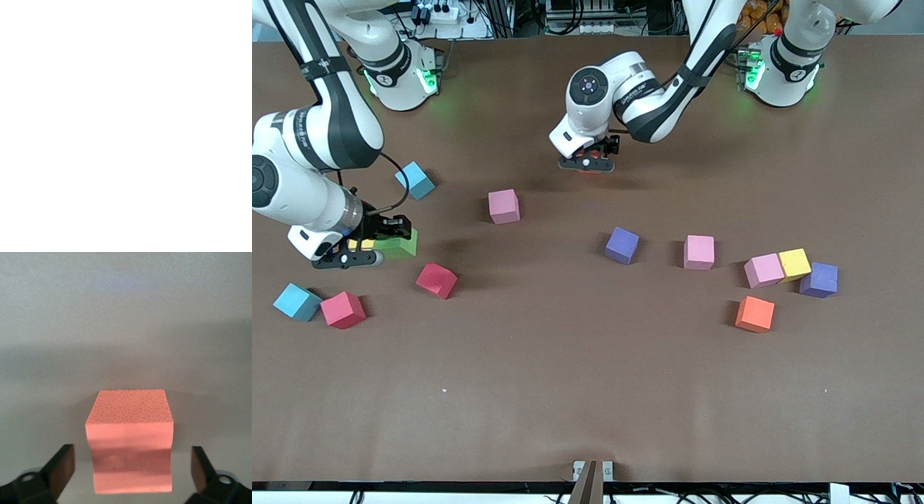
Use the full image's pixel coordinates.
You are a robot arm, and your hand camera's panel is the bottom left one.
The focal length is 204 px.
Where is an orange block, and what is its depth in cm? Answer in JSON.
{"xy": [129, 438], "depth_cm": 13.6}
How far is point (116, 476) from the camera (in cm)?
14.6
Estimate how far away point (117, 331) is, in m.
0.167
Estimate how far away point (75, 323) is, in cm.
16.3
